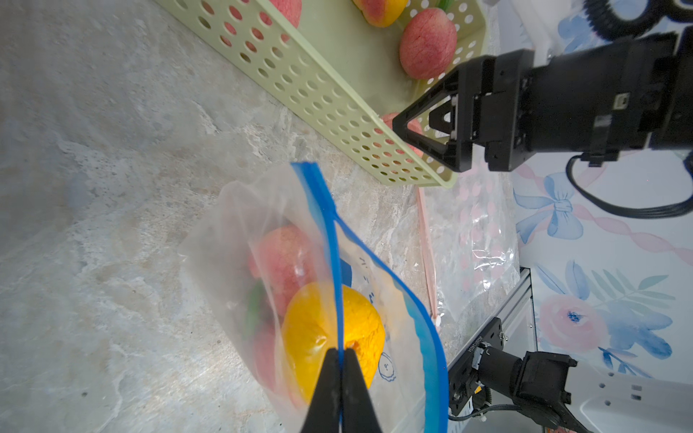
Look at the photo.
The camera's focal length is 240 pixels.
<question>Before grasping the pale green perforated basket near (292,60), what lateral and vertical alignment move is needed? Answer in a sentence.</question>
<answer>To center the pale green perforated basket near (292,60) on the tool axis, the gripper moves 1.3in left and 4.1in up.</answer>
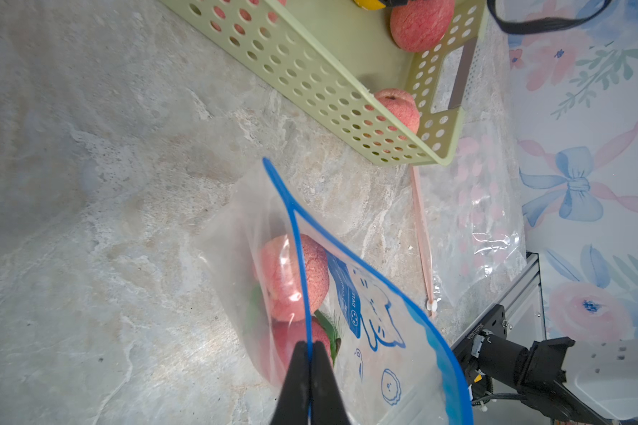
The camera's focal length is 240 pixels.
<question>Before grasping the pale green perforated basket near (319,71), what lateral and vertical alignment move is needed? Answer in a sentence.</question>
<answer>To center the pale green perforated basket near (319,71) on the tool axis, the gripper moves 0.2in right and 3.8in up.</answer>
